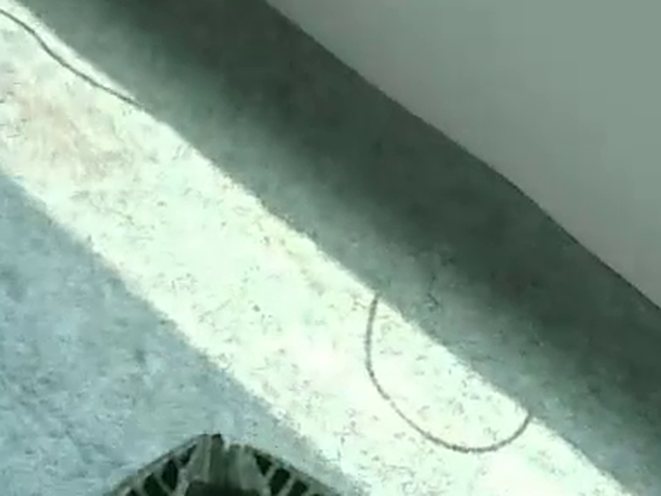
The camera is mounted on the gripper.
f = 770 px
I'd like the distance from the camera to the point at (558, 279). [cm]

42.3

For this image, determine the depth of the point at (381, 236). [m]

0.391

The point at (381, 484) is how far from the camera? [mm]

317

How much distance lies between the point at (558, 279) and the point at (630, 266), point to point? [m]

0.062

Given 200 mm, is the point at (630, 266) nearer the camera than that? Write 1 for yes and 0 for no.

0

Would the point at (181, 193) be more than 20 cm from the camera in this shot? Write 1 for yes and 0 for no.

1

